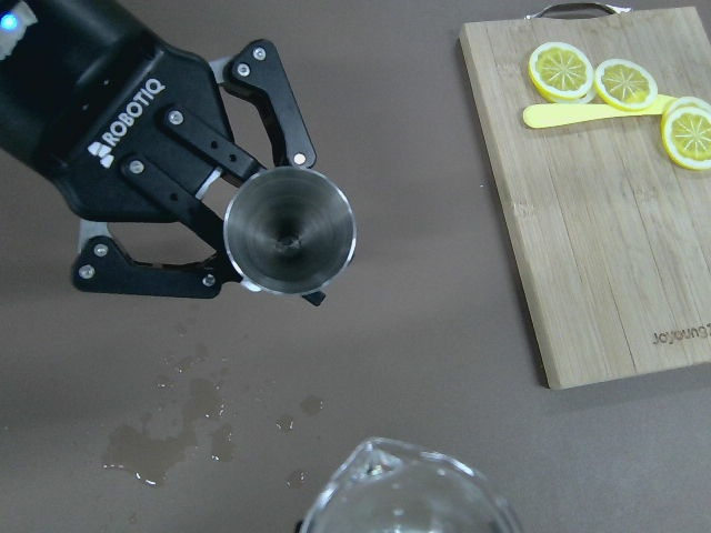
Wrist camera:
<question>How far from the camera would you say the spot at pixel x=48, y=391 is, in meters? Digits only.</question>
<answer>0.364</answer>
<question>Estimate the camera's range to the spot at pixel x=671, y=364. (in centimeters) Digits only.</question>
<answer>39.4</answer>
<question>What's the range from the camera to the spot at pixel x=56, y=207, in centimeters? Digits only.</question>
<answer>40.2</answer>
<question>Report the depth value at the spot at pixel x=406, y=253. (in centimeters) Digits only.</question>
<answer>41.8</answer>
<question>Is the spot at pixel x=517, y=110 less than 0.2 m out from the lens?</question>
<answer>No.</answer>
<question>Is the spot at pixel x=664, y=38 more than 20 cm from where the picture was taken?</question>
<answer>Yes.</answer>
